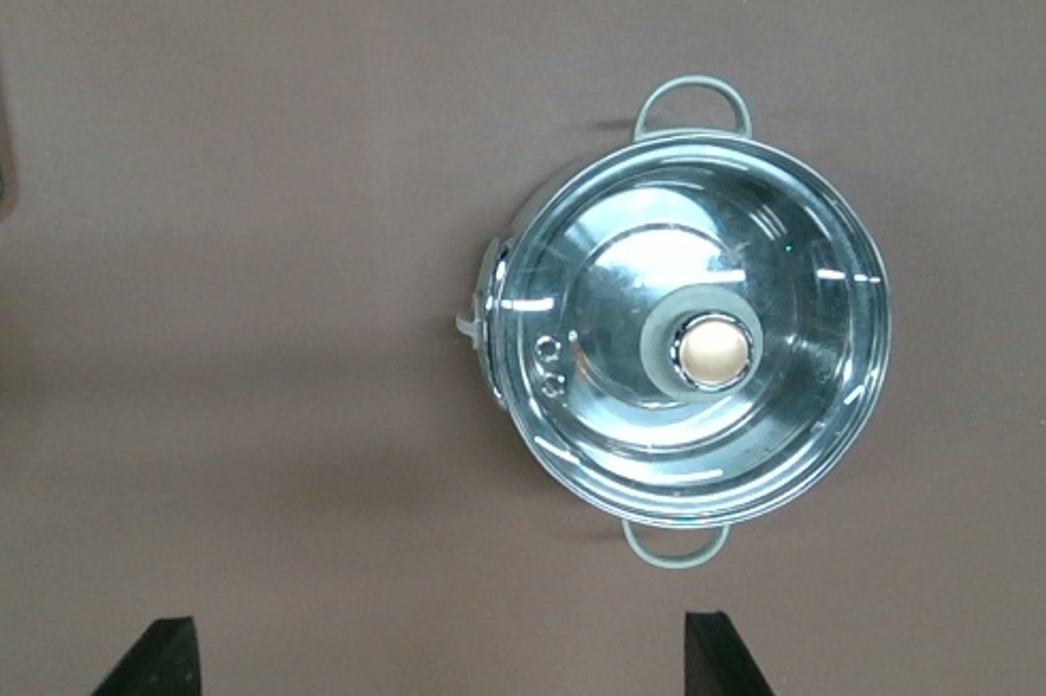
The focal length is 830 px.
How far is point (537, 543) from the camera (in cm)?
65.1
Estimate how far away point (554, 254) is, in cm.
53.3
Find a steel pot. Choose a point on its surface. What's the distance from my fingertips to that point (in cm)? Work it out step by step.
Where the fingertips would meet: pixel (443, 629), depth ≈ 16.4 cm
Steel pot: pixel (678, 324), depth ≈ 45.3 cm
Forward = object depth − fingertip depth = 45.3 − 16.4 = 28.9 cm
Right of the fingertips ≈ 11.0 cm
Down from the fingertips ≈ -6.2 cm
Straight-line distance = √(forward² + right² + down²) = √(28.9² + 11.0² + (-6.2)²) = 31.5 cm
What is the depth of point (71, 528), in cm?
65.1
